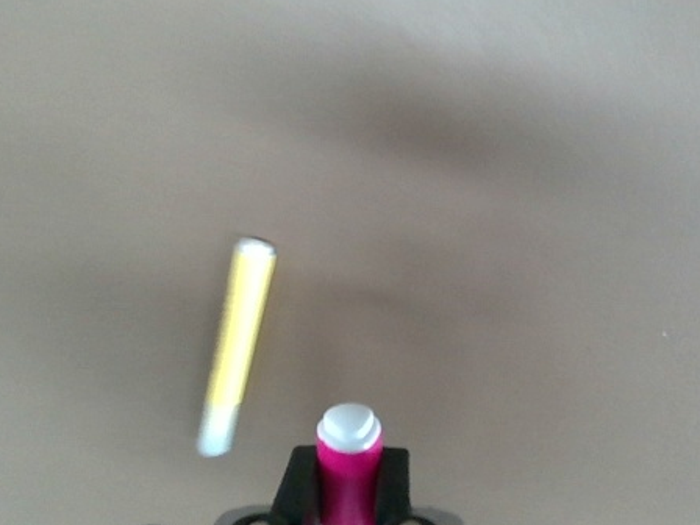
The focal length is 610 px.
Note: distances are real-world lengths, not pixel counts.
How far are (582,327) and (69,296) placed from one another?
0.272 meters

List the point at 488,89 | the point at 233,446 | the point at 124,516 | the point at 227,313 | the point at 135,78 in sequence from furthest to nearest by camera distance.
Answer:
the point at 124,516 → the point at 233,446 → the point at 227,313 → the point at 135,78 → the point at 488,89

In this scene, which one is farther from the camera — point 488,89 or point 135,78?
point 135,78

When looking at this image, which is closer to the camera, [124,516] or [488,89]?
[488,89]

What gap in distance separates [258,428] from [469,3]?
0.249 meters

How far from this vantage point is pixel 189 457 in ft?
1.190

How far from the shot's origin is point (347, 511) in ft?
0.472

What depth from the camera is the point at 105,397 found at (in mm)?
356

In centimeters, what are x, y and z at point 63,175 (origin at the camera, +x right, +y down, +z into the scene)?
(-14.3, -4.3, 31.2)

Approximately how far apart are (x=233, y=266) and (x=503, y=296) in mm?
139

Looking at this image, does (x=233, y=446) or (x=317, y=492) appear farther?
(x=233, y=446)

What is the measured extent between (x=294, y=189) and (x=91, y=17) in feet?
0.393

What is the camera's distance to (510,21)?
0.259 meters

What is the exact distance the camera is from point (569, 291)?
297 mm

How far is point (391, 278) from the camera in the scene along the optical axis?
308mm

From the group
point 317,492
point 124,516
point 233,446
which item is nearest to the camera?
point 317,492

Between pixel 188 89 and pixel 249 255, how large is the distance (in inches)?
3.30

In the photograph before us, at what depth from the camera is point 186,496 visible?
1.225 feet

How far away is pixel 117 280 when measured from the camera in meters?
0.329

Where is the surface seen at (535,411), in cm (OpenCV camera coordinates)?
(10.1, 8.1, 32.3)

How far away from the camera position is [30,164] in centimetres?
31.3

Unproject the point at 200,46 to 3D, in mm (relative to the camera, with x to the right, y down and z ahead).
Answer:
(-68, -99, 281)

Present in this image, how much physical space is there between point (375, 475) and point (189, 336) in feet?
0.694
